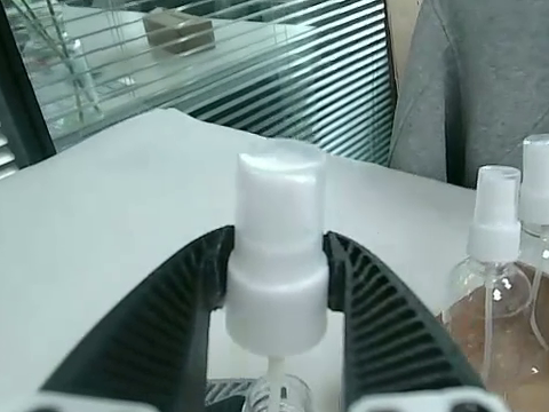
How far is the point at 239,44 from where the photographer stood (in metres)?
1.012

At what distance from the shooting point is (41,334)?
42.4 cm

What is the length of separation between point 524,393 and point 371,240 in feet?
0.679

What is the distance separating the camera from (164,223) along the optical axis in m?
0.558

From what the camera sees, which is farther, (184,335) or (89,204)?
(89,204)

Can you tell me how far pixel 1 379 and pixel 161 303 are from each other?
0.346 metres

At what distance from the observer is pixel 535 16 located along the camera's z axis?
16.29 inches

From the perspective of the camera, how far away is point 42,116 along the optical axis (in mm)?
741

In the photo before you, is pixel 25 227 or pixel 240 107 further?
pixel 240 107

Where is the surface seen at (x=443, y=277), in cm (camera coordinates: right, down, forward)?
(14.4, 6.1, 43.7)

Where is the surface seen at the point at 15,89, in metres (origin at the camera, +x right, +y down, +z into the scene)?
(-0.346, -0.155, 0.702)

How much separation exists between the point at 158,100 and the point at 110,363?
867mm

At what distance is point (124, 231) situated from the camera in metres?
0.553

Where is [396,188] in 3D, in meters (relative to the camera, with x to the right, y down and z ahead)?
(0.139, -0.020, 0.582)

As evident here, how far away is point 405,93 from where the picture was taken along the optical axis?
54.0 centimetres

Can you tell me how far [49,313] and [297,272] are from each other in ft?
1.266

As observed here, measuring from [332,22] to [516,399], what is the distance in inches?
40.16

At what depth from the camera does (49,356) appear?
1.319ft

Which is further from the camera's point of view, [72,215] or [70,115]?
[70,115]

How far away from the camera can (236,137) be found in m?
0.755

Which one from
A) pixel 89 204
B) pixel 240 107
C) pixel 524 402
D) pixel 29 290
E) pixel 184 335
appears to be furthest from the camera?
pixel 240 107

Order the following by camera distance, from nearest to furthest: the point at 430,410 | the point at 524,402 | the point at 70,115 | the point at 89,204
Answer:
1. the point at 430,410
2. the point at 524,402
3. the point at 89,204
4. the point at 70,115

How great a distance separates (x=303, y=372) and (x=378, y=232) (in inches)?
7.53
